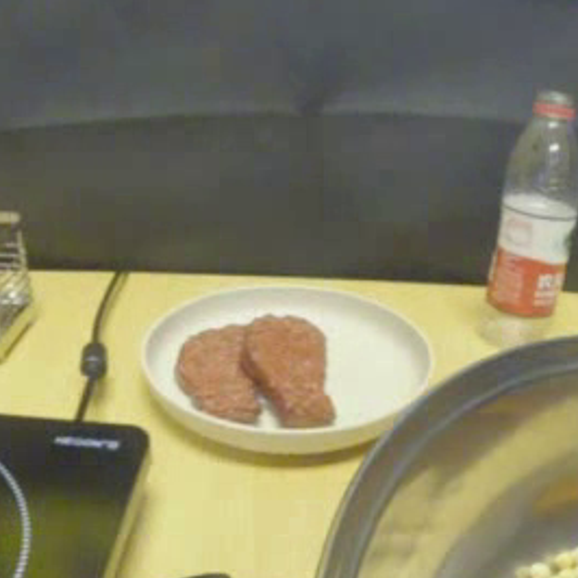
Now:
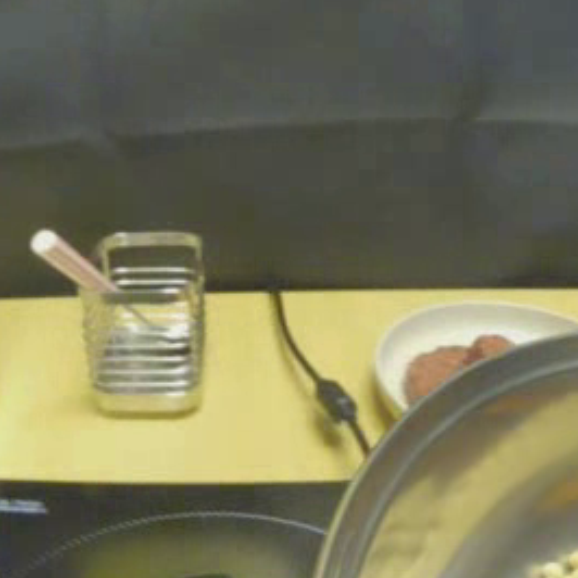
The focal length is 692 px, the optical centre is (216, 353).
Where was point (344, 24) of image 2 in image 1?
[186, 24]
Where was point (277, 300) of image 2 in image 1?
[119, 279]
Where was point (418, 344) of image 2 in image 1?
[211, 320]
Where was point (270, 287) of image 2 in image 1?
[119, 268]
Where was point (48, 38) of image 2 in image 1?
out of view
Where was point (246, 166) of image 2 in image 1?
[99, 155]
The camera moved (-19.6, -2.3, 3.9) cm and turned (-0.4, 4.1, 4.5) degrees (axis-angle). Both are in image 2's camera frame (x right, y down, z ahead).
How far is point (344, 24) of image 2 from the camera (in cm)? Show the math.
In image 1: (186, 24)
Lens distortion: too large to triangulate
Estimated depth ≈ 50.1 cm
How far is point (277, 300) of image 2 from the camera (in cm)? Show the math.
In image 1: (119, 279)
Lens distortion: too large to triangulate
Estimated depth ≈ 59.8 cm
